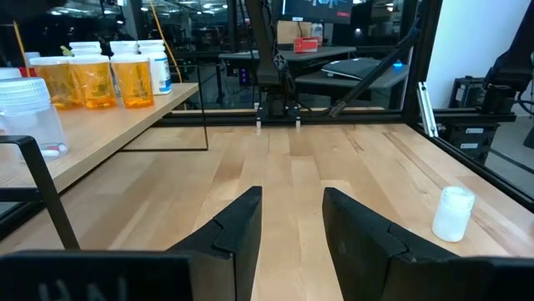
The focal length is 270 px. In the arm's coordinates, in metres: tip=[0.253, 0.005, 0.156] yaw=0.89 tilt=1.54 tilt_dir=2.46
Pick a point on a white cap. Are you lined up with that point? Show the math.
White cap: at (43, 61)
Spot straight below the gripper: below the picture
Offset right in the picture: about -0.299 m
Offset up in the picture: about 0.264 m
Picture right, in the arm's axes = (cos(yaw), sin(yaw)) = (cos(0.89), sin(0.89)) = (0.629, 0.777)
Picture up, in the arm's axes = (-sin(yaw), cos(yaw)) = (-0.777, 0.629)
Move = offset right * picture right + offset up * picture up = -0.299 * (0.629, 0.777) + 0.264 * (-0.777, 0.629) = (-0.393, -0.066) m
New position = tip + move = (0.253, 0.005) + (-0.393, -0.066) = (-0.140, -0.061) m
Distance to move = sqrt((-0.393)^2 + (-0.066)^2) = 0.399 m
Lined up (within 0.02 m)? 0.399 >= 0.02, so no
